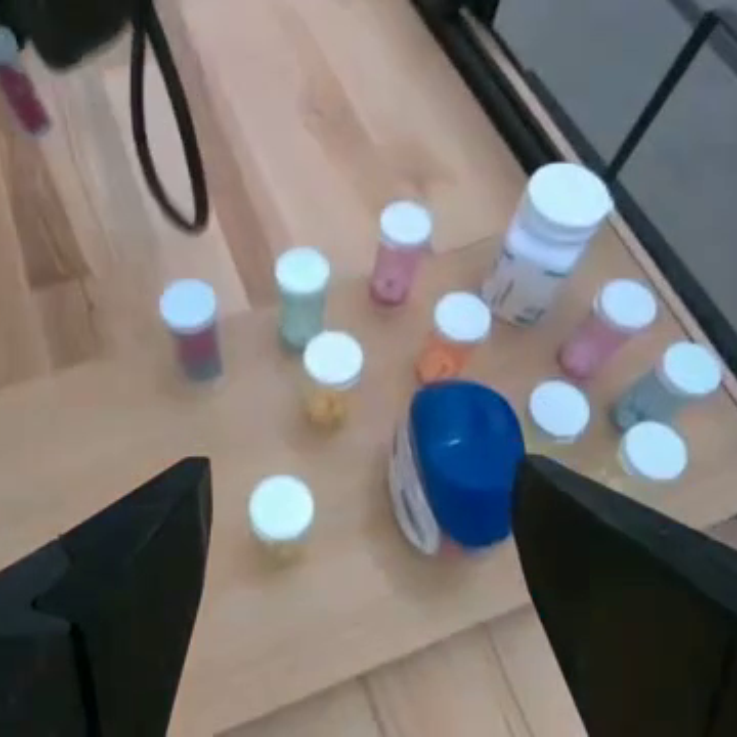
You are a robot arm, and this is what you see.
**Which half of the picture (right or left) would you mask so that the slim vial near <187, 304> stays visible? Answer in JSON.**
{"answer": "right"}

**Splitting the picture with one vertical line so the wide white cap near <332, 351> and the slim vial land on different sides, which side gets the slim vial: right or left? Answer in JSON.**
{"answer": "left"}

